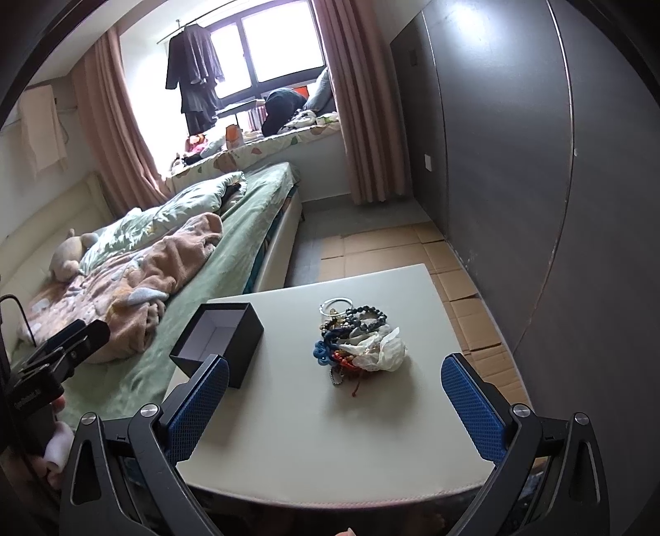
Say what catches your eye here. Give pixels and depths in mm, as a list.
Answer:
- open black box (218, 337): 391 mm
- crumpled white wrapper (385, 351): 265 mm
- white table (288, 445): 238 mm

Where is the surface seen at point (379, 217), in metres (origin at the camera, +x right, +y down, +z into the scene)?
(0.292, -0.427, 1.586)

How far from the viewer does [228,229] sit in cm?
79.3

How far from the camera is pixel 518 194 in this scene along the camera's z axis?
522mm

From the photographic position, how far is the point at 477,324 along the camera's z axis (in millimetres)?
795

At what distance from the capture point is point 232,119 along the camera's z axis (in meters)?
1.54

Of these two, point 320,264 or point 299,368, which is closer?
point 299,368

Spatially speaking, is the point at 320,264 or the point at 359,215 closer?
the point at 320,264

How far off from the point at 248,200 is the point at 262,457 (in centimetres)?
102.0

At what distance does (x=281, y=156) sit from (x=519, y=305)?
1.66 m

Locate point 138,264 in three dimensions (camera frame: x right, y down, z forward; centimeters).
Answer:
(-55.3, -5.7, 56.2)

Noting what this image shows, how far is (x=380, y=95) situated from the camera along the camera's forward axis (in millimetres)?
1232

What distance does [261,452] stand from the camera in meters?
0.23

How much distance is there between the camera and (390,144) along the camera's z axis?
4.753 ft

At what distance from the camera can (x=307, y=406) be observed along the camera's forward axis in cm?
27.5

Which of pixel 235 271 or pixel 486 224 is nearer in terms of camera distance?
pixel 235 271

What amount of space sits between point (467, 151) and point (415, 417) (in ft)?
2.98

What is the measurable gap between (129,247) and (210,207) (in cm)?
47.2
